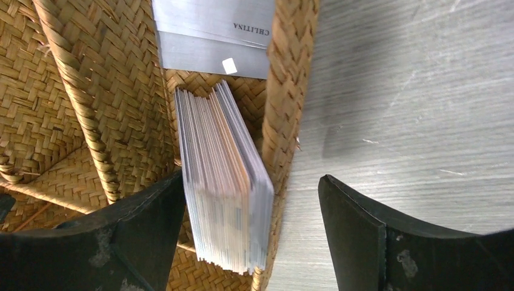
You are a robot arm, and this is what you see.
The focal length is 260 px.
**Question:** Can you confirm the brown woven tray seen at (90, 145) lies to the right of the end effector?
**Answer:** no

